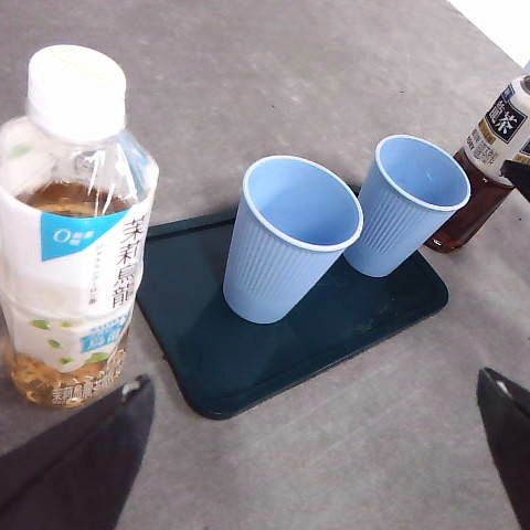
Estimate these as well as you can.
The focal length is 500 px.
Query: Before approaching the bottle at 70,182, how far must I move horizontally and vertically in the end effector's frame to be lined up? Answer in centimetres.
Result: left: 9.2 cm; up: 3.5 cm
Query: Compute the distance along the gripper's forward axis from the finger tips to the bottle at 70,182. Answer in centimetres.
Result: 7.9 cm
